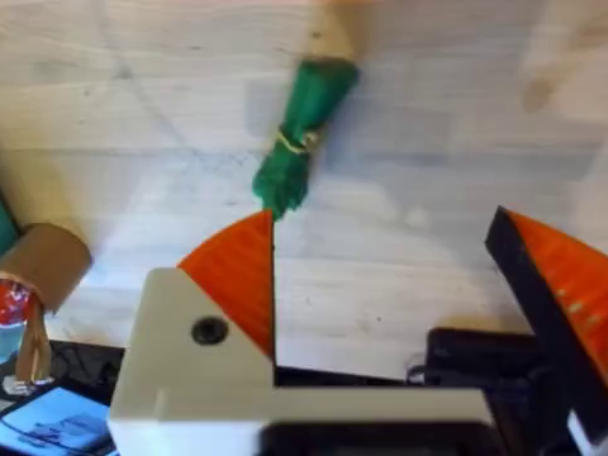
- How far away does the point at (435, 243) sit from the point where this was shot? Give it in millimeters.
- Its depth is about 289 mm.
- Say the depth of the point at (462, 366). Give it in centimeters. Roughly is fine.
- About 33 cm from the camera.
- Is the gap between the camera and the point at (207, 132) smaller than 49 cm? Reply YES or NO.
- YES
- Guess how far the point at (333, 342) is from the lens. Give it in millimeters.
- It's about 356 mm away.
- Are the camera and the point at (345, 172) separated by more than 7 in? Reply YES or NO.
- YES
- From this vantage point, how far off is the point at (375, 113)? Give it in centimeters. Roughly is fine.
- 25 cm, roughly.
